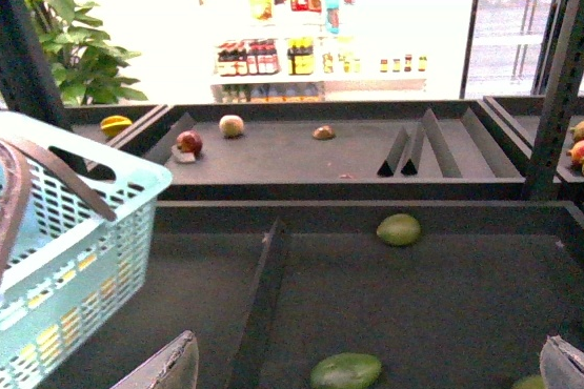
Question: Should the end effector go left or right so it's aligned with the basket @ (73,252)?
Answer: left

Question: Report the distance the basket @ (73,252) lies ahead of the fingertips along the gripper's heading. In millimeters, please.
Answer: 284

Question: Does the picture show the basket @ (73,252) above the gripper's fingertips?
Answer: yes

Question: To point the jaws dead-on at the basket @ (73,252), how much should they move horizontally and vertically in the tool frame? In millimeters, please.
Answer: left by 271 / down by 135

